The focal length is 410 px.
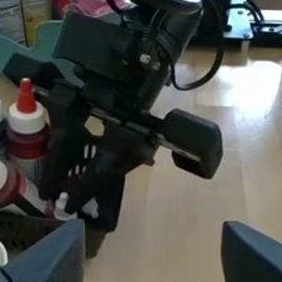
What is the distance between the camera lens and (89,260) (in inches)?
12.72

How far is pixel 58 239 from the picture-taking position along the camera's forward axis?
3.47 inches

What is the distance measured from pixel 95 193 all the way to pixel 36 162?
5.9 cm

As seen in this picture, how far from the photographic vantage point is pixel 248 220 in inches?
14.32

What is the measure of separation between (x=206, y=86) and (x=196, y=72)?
43 millimetres

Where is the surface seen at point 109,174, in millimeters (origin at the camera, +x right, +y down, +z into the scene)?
(-24, 25, 303)

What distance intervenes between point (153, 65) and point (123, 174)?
88 millimetres

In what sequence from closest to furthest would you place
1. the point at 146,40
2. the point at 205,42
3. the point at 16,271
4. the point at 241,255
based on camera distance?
the point at 16,271 → the point at 241,255 → the point at 146,40 → the point at 205,42

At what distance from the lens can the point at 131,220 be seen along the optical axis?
14.16 inches

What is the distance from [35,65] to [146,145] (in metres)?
0.114

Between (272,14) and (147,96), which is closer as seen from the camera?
(147,96)

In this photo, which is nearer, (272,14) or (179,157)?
(179,157)

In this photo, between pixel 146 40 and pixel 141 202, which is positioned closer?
pixel 146 40

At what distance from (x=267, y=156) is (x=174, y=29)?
195mm

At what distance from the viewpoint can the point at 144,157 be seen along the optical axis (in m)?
0.316

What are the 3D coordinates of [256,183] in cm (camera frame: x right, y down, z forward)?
(11.3, 4.3, 40.3)

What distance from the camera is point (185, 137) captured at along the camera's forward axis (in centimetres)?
28.2

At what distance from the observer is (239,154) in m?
0.443

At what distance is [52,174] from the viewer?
0.311 metres

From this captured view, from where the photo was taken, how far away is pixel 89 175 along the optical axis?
30.0cm

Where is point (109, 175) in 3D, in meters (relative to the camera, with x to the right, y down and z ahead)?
(-0.025, 0.026, 0.304)

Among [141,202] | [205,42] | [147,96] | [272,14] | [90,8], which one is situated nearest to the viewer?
[147,96]

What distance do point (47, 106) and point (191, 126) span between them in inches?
4.53
